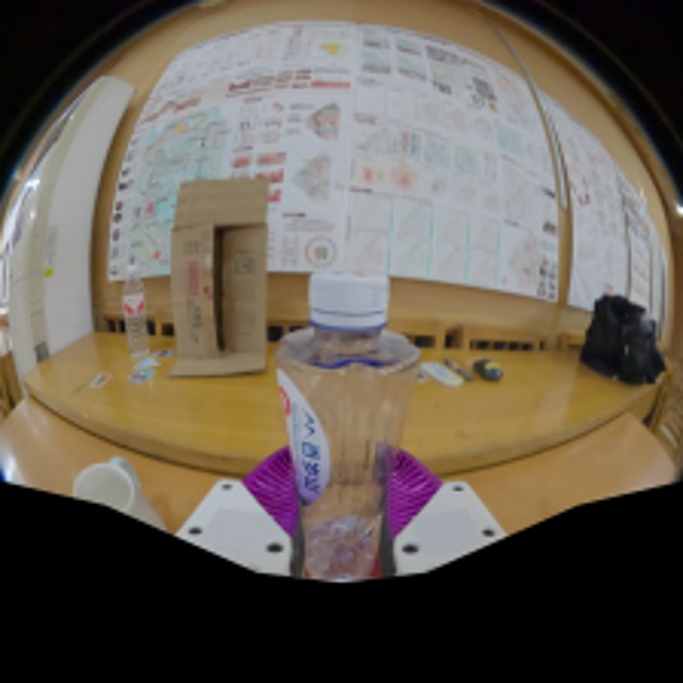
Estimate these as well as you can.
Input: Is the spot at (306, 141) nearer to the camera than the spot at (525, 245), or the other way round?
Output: Going with the spot at (306, 141).
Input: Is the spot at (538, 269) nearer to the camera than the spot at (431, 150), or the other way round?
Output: Going with the spot at (431, 150).
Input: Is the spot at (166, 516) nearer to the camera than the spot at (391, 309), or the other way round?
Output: Going with the spot at (166, 516).
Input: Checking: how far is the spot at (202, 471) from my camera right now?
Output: That's 30 cm.
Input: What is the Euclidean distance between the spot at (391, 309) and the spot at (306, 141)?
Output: Somewhere around 56 cm.
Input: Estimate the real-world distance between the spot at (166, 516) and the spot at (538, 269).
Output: About 115 cm, straight-line.
